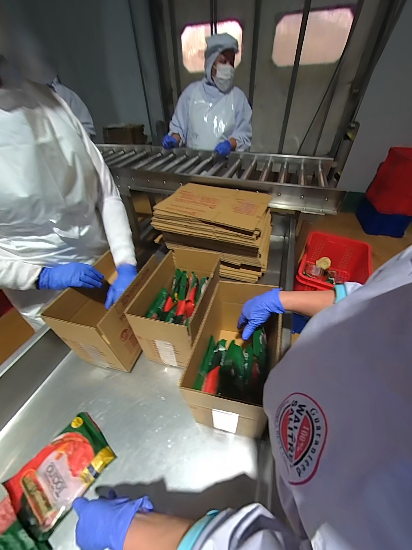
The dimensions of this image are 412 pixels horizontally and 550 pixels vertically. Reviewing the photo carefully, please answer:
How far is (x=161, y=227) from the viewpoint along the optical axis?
2.666ft

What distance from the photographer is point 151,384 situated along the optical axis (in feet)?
1.890

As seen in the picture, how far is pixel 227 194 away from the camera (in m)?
0.898

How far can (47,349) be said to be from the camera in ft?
1.923

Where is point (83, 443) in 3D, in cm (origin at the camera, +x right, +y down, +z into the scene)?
(-28.1, 38.6, 46.5)

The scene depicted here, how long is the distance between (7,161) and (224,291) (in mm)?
538

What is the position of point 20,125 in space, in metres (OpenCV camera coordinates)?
(-0.343, -0.278, 0.375)

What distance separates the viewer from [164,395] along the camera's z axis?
56.0 cm

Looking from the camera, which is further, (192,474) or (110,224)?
(110,224)

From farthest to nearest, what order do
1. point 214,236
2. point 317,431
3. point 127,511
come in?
point 214,236 > point 127,511 > point 317,431

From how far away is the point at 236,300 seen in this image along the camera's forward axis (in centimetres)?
57.8

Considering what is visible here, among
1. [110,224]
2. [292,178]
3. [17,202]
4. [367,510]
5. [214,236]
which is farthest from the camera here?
[292,178]

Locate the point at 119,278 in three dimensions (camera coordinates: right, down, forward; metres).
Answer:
(-0.257, 0.010, 0.604)

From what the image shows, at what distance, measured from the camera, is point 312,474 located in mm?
167

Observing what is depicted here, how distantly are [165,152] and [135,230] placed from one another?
64.3cm

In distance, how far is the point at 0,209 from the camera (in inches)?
16.70

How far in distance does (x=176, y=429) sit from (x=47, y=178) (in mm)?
653

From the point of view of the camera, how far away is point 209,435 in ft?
1.609

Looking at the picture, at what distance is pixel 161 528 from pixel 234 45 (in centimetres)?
177.0

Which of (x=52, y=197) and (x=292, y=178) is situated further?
(x=292, y=178)

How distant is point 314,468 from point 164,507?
1.354 ft

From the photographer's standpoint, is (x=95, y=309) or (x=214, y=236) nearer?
(x=95, y=309)

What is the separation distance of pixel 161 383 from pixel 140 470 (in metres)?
0.182
